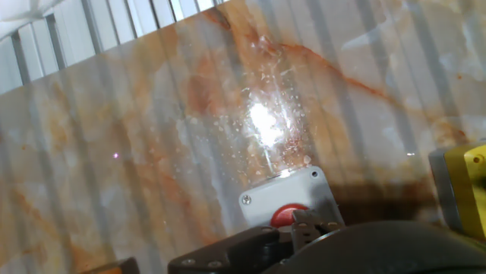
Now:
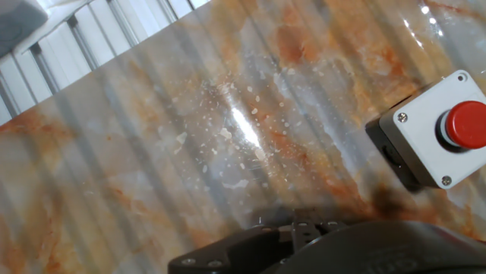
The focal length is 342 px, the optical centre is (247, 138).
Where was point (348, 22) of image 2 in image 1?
[257, 84]
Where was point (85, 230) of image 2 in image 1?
out of view
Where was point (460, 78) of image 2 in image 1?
[314, 174]
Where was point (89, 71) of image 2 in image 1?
[20, 84]
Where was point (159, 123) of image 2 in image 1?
[66, 144]
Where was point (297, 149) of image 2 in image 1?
[182, 195]
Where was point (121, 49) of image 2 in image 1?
[50, 69]
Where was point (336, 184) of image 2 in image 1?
[209, 237]
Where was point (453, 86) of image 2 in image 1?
[303, 180]
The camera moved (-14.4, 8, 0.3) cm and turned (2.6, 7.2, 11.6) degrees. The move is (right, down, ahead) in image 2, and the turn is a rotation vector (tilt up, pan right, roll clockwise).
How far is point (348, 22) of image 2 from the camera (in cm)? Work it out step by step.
Same point in image 1: (257, 84)
Lens distortion: small
Without the rotation = (257, 84) rotated by (-2.6, -7.2, -11.6) degrees = (205, 103)
Disparity in x = 205 - 348 = -143 px
Pixels from centre = 205 - 247 = -42 px
Depth = (focal length * move right - pixels from centre * move ahead) / disparity = (342 * (-14.4) - (-42) * 0.3) / (-143) = (-4924.8 - (-12.6)) / (-143) = -4912.2 / (-143) = 34.4 cm
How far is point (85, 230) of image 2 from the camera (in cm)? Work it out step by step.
Same point in image 1: out of view, so can't triangulate
Depth ≈ 32.8 cm
